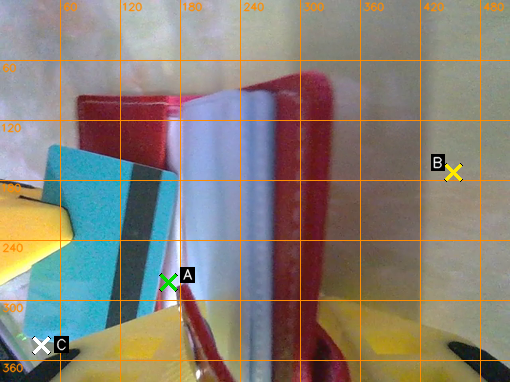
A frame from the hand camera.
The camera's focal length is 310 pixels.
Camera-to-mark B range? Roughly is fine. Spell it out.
seven centimetres
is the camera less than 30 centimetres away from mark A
yes
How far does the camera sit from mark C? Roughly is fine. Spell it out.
twenty-six centimetres
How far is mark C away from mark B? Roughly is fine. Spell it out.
thirty-three centimetres
